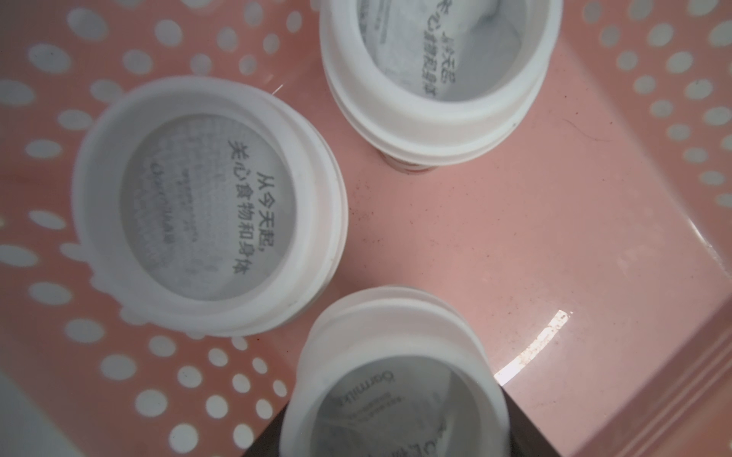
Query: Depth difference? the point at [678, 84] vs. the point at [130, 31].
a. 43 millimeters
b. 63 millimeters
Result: a
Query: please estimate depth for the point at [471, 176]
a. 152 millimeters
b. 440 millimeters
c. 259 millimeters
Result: a
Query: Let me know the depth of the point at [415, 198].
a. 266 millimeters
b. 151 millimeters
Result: b
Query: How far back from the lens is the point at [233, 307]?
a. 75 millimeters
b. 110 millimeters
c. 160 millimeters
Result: a
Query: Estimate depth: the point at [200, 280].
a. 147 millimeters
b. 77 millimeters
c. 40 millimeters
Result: b
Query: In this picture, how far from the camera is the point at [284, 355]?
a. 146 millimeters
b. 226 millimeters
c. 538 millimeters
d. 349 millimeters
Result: a
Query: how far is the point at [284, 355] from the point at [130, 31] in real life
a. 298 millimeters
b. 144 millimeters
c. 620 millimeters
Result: b
